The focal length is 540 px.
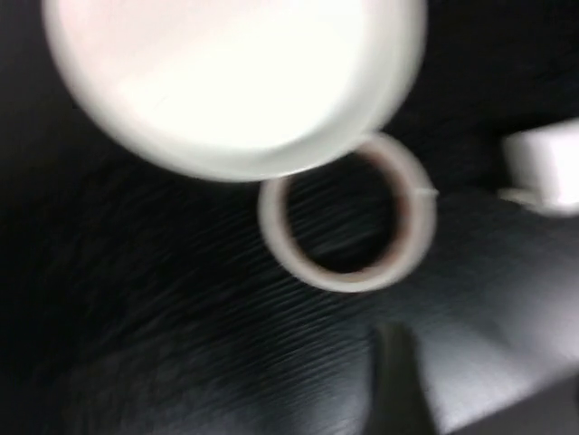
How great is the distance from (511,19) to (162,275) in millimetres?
273

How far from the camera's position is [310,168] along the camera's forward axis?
0.319 metres

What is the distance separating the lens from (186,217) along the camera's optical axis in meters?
0.329

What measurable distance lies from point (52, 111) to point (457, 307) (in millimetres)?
272

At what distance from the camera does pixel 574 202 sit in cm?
31.9

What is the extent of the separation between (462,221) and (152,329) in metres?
0.202

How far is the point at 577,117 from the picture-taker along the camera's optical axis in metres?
0.353

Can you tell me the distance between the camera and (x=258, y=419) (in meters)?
0.333

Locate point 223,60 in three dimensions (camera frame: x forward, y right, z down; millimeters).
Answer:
(328, -38, -98)

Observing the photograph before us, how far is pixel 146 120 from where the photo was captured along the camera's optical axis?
0.317 metres

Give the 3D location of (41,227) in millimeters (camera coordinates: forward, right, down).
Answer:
(322, -143, 1)

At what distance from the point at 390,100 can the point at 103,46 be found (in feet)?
0.555

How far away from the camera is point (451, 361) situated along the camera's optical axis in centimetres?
34.3

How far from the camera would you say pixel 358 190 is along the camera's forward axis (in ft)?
1.114

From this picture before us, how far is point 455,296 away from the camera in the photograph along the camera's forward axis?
34.4 centimetres

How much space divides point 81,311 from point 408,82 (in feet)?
0.797

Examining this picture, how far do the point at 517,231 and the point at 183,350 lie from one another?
22.1cm

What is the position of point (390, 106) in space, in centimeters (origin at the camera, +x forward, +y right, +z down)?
(32.8, 6.2, -7.1)
